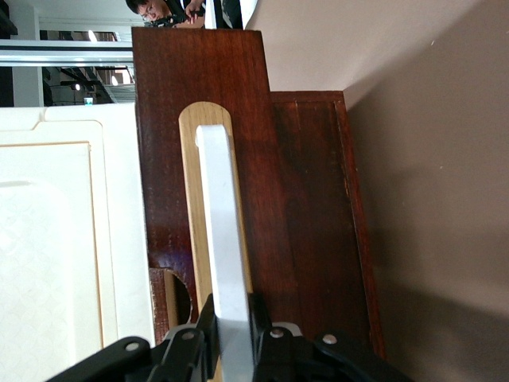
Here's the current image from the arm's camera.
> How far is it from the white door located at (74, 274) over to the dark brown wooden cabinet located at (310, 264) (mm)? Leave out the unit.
204
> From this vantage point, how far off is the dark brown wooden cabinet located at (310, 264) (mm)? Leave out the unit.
289
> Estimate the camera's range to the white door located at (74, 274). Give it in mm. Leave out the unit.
253
